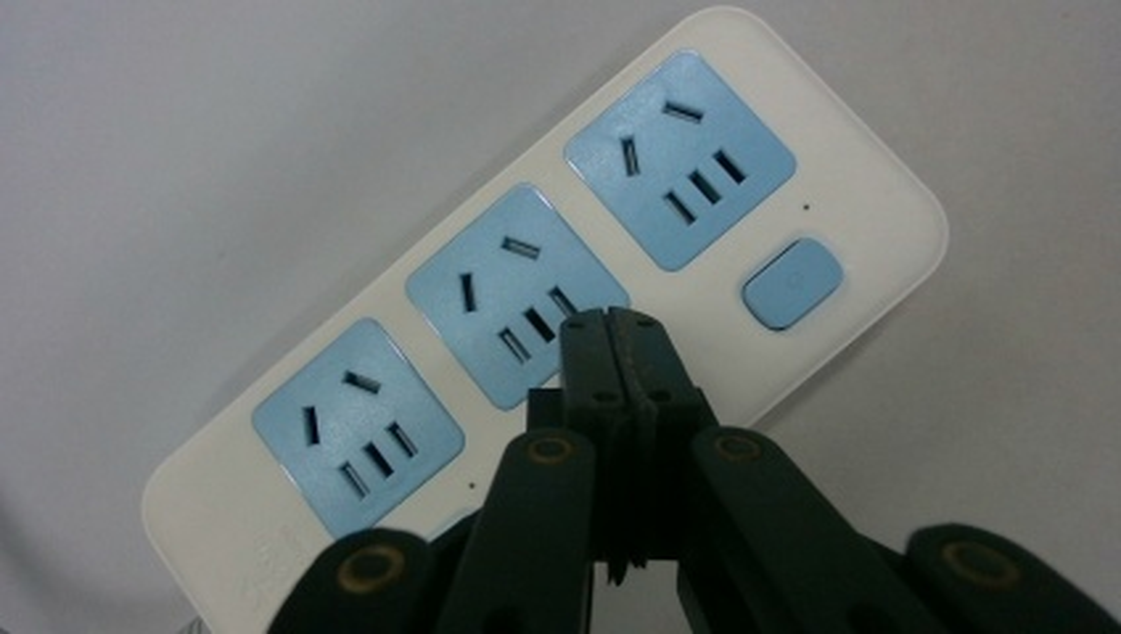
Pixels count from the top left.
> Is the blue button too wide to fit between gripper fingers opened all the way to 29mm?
no
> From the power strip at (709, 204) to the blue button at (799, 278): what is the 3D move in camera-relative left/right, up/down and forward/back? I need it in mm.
16mm right, then 15mm down, then 4mm back
